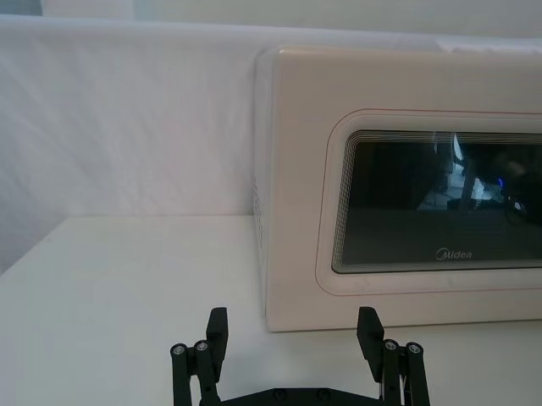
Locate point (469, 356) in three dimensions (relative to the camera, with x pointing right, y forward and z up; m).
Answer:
(0.174, 0.296, -0.137)

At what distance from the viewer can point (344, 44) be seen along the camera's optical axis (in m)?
0.490

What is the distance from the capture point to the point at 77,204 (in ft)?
1.804

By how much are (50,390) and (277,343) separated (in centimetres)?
18.7

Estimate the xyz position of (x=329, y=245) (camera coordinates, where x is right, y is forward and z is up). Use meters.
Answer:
(0.045, 0.272, -0.034)

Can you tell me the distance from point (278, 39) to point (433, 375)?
450 mm

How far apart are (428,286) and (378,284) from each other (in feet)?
0.163

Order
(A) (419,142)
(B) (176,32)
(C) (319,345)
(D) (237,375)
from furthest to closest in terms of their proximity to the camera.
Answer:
(B) (176,32) > (C) (319,345) > (D) (237,375) > (A) (419,142)

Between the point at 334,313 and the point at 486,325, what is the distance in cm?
16.3

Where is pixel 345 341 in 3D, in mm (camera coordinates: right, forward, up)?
(67, 316, -130)

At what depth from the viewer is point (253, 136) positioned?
533 mm

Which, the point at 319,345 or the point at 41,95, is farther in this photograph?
the point at 41,95

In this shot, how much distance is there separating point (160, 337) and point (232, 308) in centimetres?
7.7

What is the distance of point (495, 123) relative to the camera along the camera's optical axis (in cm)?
24.7

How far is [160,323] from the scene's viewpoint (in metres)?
0.336

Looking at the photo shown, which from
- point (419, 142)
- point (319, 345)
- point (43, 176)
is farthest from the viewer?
point (43, 176)

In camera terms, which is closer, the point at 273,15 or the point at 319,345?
the point at 319,345

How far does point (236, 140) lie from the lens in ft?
1.756

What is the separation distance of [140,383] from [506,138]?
0.349m

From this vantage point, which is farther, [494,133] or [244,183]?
[244,183]

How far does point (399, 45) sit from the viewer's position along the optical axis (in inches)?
19.61

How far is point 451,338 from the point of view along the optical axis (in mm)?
315

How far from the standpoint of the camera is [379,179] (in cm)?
26.0
